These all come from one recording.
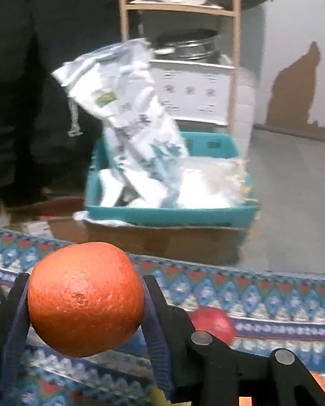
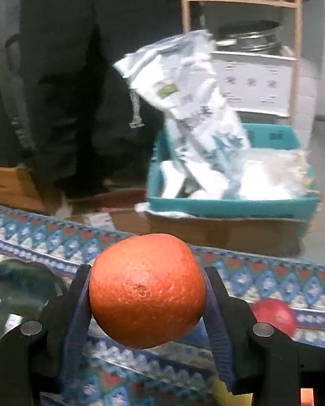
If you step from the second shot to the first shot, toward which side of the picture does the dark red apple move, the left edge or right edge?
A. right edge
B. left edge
B
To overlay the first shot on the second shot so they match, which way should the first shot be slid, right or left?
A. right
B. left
A
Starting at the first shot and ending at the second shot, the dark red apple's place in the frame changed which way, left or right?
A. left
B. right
B
